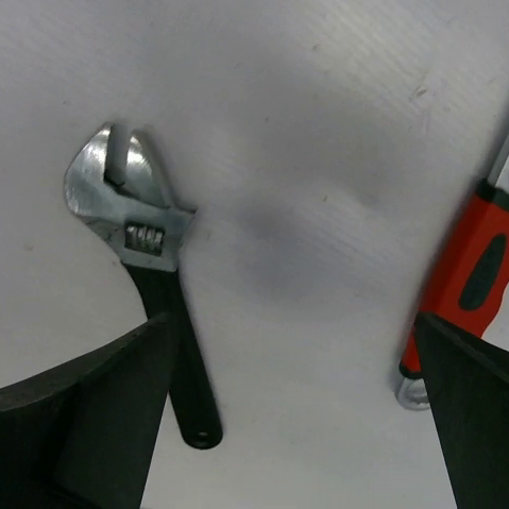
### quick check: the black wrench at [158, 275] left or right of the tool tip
left

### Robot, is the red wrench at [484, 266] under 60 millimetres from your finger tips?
no

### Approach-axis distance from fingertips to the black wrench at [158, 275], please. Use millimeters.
35 millimetres

